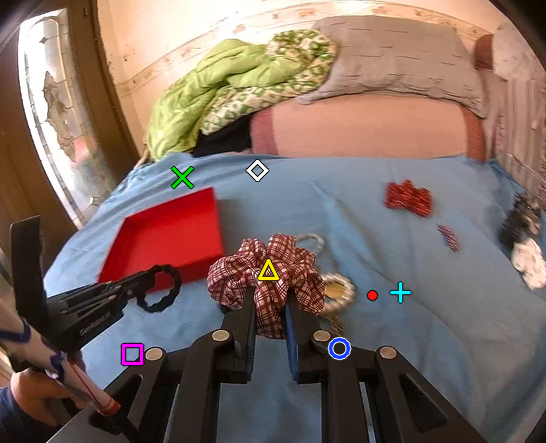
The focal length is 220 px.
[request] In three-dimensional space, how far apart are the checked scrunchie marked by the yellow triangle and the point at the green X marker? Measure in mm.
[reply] 595
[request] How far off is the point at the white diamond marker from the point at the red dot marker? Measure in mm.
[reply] 464
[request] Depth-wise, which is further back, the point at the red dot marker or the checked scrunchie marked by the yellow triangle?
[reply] point at the red dot marker
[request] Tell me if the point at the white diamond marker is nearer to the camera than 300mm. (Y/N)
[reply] N
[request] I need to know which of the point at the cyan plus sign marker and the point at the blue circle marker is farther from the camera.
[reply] point at the cyan plus sign marker
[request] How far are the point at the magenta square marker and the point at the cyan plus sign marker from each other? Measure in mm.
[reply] 340
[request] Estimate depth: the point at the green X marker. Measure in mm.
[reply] 621
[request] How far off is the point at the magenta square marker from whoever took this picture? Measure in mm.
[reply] 193
